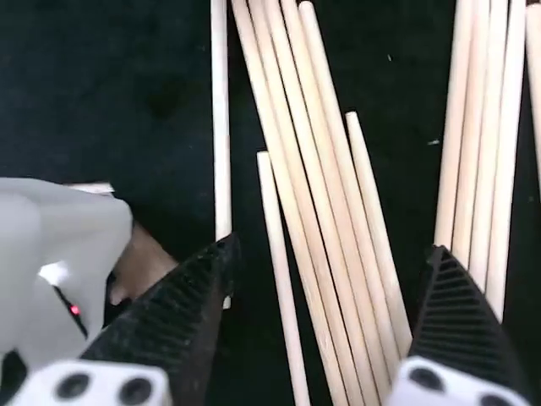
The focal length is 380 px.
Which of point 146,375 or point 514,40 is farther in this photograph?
point 514,40

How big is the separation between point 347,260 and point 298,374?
0.049 m

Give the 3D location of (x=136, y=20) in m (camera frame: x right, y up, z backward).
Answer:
(-0.056, 0.071, -0.150)

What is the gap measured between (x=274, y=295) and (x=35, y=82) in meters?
0.130

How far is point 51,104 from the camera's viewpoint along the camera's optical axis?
0.156m

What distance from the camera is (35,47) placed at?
155 millimetres

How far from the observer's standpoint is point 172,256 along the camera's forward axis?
15.5cm

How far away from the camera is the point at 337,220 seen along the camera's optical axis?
0.145 metres

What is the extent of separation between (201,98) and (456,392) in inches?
4.94

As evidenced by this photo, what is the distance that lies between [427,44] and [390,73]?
0.63 inches

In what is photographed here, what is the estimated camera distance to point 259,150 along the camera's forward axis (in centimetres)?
14.7

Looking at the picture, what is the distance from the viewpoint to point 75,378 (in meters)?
0.075

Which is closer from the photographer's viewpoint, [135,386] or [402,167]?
[135,386]

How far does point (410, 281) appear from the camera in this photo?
144 mm

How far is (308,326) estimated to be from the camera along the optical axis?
0.150 metres

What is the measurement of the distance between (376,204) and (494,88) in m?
0.057

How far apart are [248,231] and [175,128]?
5.0 cm

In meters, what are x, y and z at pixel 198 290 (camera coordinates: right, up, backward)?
(-0.023, -0.024, -0.106)

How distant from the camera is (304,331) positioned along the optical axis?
0.150m

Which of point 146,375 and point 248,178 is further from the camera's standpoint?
point 248,178

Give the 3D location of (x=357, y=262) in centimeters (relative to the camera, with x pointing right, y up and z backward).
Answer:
(3.0, -2.3, -14.5)
